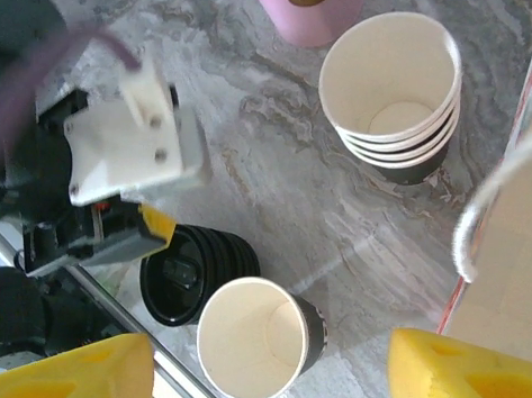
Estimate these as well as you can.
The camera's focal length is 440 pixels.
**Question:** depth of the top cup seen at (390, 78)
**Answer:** ~34.3 cm

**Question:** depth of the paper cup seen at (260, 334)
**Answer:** ~41.7 cm

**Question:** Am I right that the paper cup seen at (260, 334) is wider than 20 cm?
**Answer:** no

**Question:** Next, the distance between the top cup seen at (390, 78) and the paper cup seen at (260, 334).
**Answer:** ~25.9 cm

